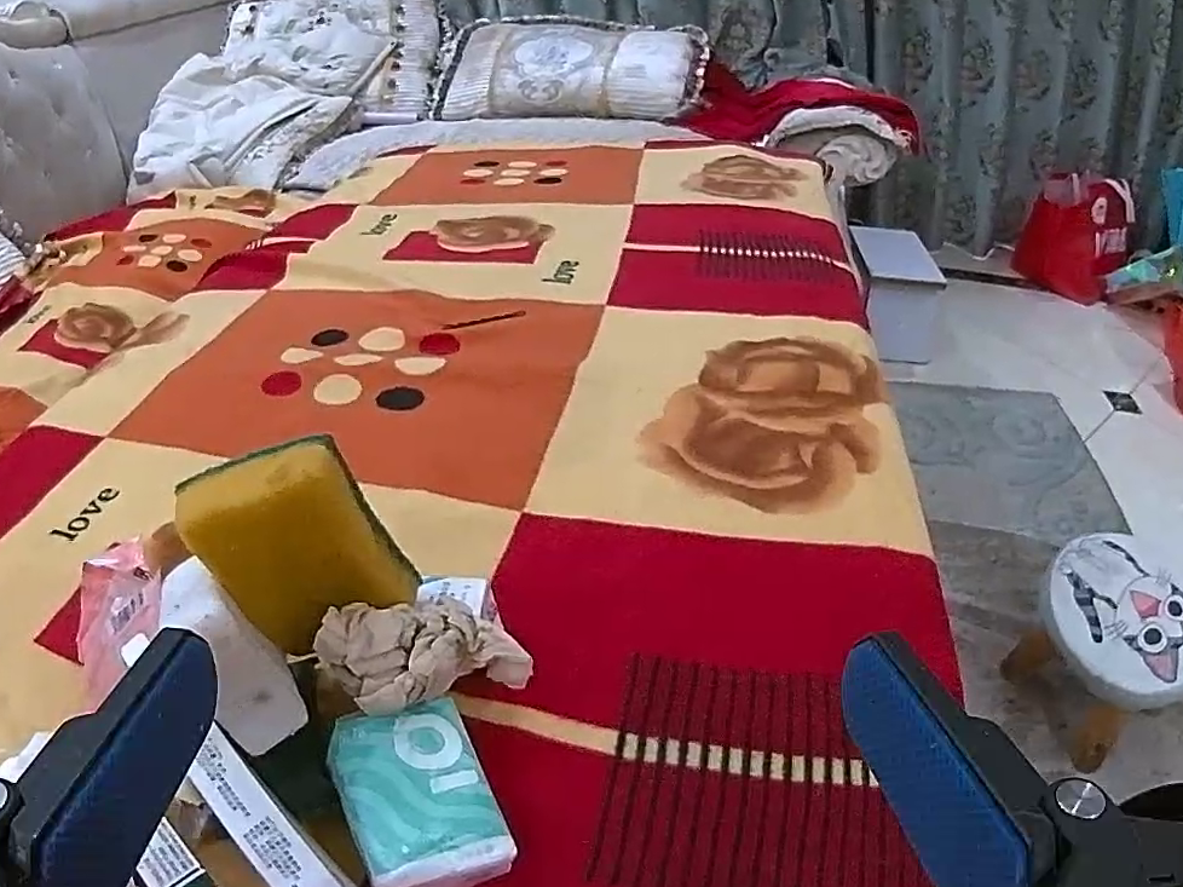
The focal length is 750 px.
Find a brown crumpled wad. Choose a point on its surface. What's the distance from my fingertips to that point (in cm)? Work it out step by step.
Where the fingertips would meet: at (523, 633), depth ≈ 12.9 cm
Brown crumpled wad: at (410, 651), depth ≈ 27.3 cm
Forward = object depth − fingertip depth = 27.3 − 12.9 = 14.4 cm
Right of the fingertips ≈ -4.1 cm
Down from the fingertips ≈ 4.9 cm
Straight-line distance = √(forward² + right² + down²) = √(14.4² + (-4.1)² + 4.9²) = 15.8 cm
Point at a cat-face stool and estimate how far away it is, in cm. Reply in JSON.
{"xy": [1130, 639], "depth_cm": 60.9}
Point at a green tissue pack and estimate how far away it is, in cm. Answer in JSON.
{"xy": [419, 802], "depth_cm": 24.0}
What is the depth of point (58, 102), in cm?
131.8
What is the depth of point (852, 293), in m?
0.619
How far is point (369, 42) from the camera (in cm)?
178.2
